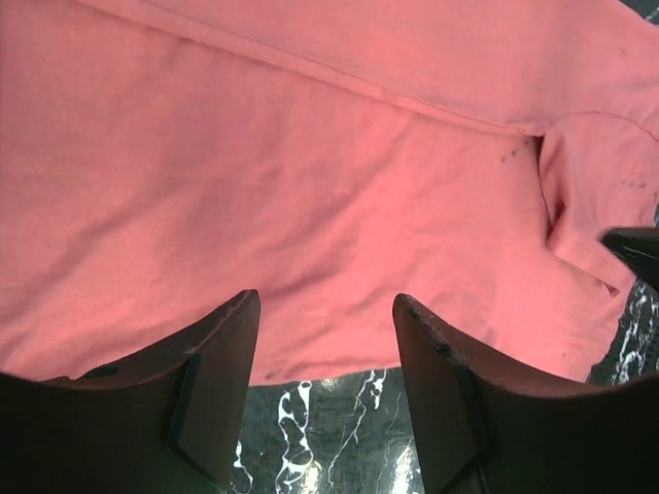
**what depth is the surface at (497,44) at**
0.304 m

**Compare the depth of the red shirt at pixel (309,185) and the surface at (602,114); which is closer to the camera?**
The red shirt at pixel (309,185)

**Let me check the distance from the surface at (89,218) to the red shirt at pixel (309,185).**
0.125 m

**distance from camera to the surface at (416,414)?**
0.114 m

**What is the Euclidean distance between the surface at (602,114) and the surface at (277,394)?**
0.386 m

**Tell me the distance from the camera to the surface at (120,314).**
0.219 m

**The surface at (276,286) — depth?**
0.259 m

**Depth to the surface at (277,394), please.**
0.281 m

